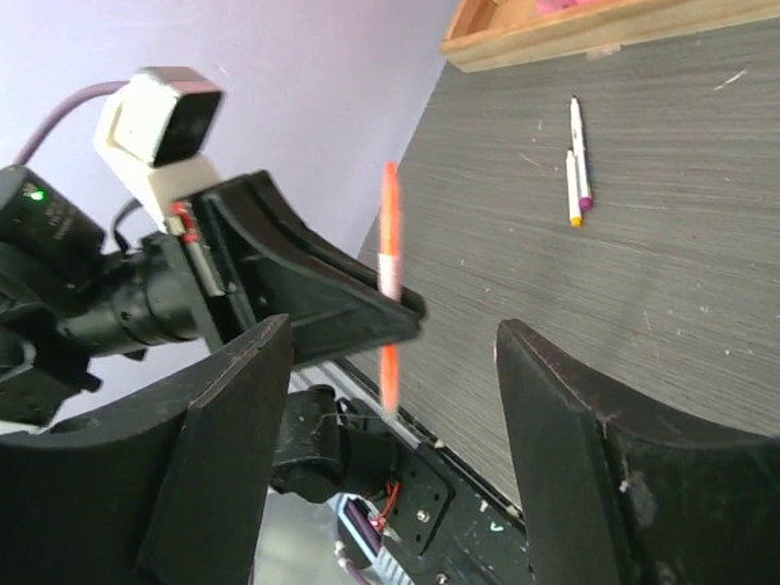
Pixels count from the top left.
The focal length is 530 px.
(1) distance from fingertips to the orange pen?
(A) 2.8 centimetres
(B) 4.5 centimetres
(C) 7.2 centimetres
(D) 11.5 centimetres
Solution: (D) 11.5 centimetres
